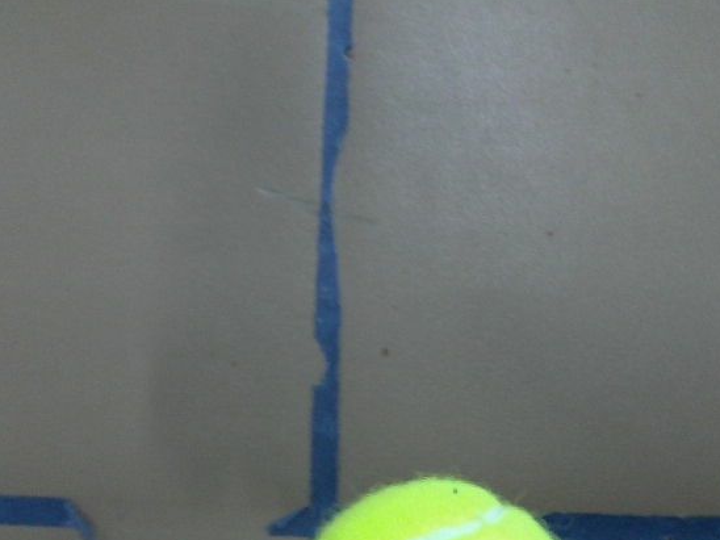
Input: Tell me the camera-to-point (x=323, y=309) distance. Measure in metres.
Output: About 0.227 metres.
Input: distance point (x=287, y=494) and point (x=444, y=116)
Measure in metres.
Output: About 0.155 metres.
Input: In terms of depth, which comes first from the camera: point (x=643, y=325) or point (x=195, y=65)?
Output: Point (x=643, y=325).
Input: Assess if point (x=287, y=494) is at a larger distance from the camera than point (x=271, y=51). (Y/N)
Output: N.
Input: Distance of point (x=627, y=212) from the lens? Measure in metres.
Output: About 0.225 metres.
